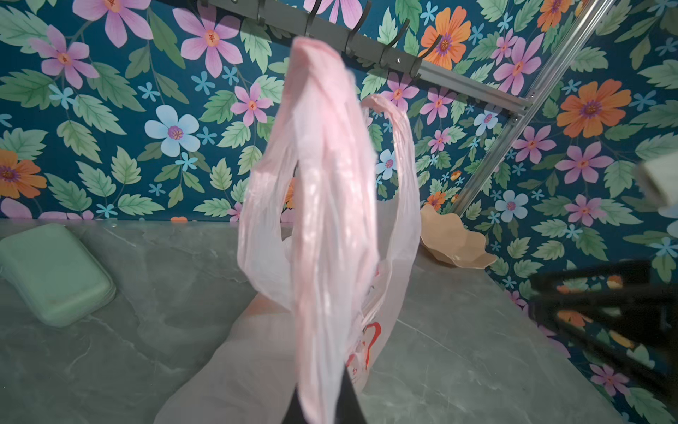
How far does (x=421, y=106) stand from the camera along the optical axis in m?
0.574

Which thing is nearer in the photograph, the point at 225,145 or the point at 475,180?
the point at 225,145

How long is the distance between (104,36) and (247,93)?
7.94 inches

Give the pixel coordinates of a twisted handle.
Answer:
(322, 154)

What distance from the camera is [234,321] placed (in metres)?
0.389

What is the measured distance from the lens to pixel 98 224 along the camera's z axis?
1.524 ft

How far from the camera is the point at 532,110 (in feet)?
2.118

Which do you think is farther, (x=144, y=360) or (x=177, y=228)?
(x=177, y=228)

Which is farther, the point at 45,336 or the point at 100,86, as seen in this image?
the point at 100,86

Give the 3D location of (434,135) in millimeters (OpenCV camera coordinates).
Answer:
(293, -200, 637)

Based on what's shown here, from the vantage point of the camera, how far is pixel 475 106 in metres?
0.621

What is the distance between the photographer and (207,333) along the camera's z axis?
36.4 centimetres

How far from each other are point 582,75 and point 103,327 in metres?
1.063

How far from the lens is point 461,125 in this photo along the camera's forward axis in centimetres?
64.4

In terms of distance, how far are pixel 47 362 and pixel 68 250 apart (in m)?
0.145

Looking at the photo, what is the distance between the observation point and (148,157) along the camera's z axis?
17.72 inches

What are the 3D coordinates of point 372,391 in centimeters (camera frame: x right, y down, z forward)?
(7.2, 25.8, 36.8)

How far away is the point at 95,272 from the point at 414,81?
671 mm
